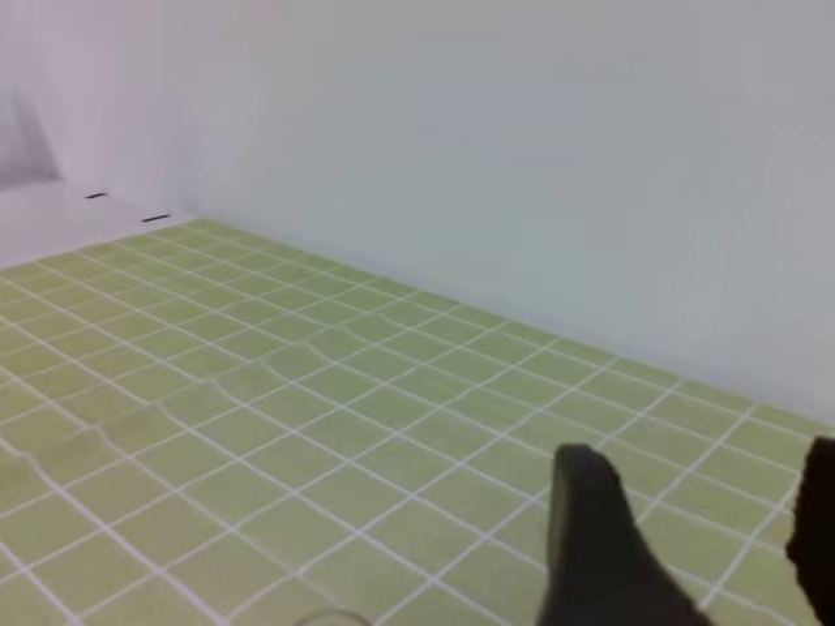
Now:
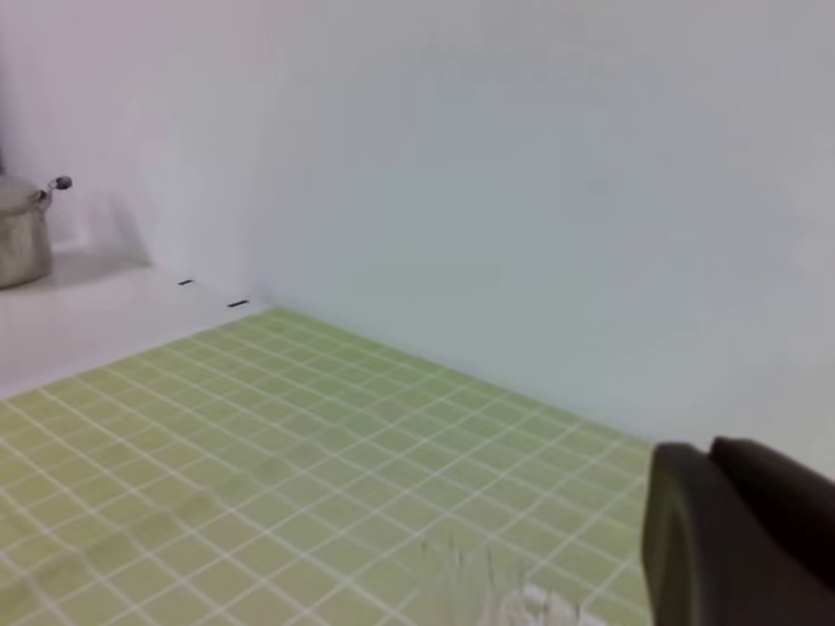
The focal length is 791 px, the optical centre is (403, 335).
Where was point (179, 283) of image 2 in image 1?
[87, 197]
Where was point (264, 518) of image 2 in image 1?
[107, 502]
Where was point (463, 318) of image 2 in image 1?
[445, 219]
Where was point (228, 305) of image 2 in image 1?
[143, 220]
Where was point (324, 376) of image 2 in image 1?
[250, 300]
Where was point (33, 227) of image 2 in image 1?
out of view
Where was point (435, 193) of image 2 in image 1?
[404, 34]
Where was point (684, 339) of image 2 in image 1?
[781, 226]
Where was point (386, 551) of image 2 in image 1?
[300, 558]
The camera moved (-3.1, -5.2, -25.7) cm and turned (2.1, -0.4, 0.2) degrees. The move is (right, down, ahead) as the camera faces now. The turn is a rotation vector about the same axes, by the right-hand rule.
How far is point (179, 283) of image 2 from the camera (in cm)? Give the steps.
In image 1: (87, 197)
Lens distortion: small
With the camera's turn undone = (87, 197) rotated by (-2.1, 0.4, -0.2) degrees = (95, 228)
Disparity in x = 95 - 179 = -84 px
Pixels from centre = 95 - 403 = -308 px
Depth = (focal length * move right - pixels from centre * move ahead) / disparity = (791 * (-3.1) - (-308) * (-25.7)) / (-84) = (-2452.1 - 7915.6) / (-84) = -10367.7 / (-84) = 123.4 cm
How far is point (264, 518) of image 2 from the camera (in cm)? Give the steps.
In image 1: (107, 502)
Lens distortion: small
With the camera's turn undone = (107, 502) rotated by (-2.1, 0.4, -0.2) degrees = (111, 533)
Disparity in x = 111 - 264 = -153 px
Pixels from centre = 111 - 403 = -292 px
Depth = (focal length * move right - pixels from centre * move ahead) / disparity = (791 * (-3.1) - (-292) * (-25.7)) / (-153) = (-2452.1 - 7504.4) / (-153) = -9956.5 / (-153) = 65.1 cm
